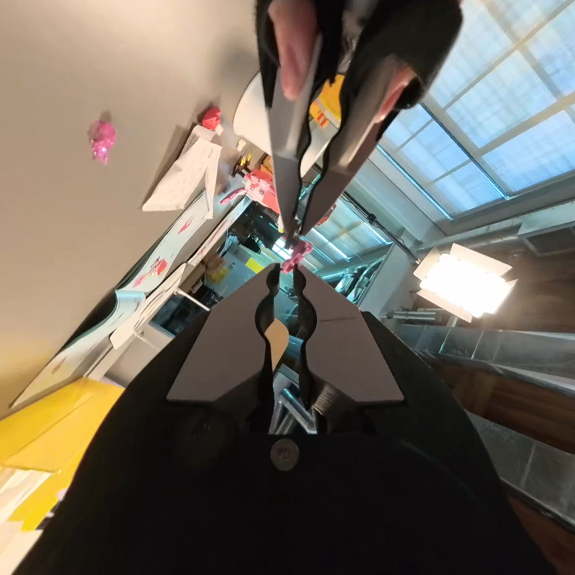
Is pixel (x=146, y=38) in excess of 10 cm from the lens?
Yep.
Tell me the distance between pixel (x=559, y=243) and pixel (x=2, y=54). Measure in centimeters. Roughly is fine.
329 cm.
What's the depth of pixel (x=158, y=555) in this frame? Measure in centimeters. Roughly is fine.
4 cm.
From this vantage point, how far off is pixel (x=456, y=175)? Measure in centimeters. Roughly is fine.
310 cm.
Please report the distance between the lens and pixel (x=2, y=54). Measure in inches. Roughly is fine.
4 in.
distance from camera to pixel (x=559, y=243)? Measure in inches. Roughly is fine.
85 in.
